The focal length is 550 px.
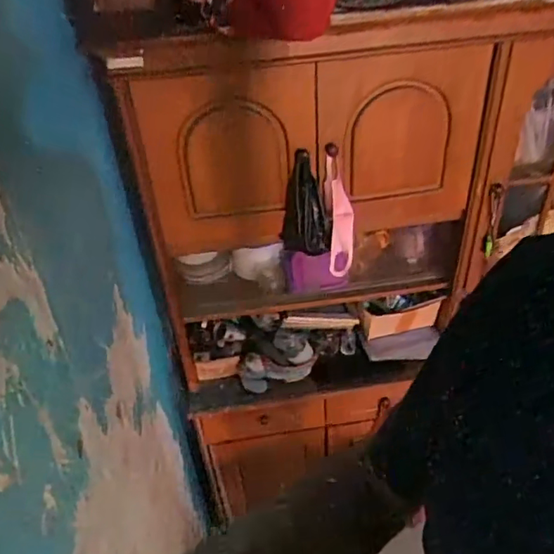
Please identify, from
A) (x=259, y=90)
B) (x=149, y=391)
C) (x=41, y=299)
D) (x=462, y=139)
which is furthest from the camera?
(x=149, y=391)

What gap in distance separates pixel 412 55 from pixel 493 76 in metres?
0.18

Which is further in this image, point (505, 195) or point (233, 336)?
point (233, 336)

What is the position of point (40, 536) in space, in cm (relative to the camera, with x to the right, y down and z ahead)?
(-26.0, 28.6, 60.2)

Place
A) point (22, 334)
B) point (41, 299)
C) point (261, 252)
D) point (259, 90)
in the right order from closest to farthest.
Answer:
point (22, 334) → point (41, 299) → point (259, 90) → point (261, 252)

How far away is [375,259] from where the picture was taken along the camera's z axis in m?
1.52

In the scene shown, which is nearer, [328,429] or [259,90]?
[259,90]

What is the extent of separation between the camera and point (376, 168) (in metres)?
1.22

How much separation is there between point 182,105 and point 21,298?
0.56 metres

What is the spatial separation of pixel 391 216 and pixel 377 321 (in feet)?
1.20

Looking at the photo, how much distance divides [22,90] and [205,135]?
0.51m

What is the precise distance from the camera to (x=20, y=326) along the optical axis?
629mm

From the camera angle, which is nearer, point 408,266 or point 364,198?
point 364,198

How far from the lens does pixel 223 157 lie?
4.119 feet

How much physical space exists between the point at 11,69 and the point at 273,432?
121.7 centimetres

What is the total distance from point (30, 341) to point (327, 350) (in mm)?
1013

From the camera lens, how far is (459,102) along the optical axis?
1132 millimetres

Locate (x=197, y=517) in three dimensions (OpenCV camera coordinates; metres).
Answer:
(-0.227, 0.691, 1.569)

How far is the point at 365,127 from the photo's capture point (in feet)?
3.77

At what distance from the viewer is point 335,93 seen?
106.7cm

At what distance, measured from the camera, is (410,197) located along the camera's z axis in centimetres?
128.0

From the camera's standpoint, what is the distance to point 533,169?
1287mm

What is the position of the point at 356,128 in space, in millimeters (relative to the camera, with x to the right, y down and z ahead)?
(165, -311, 1145)
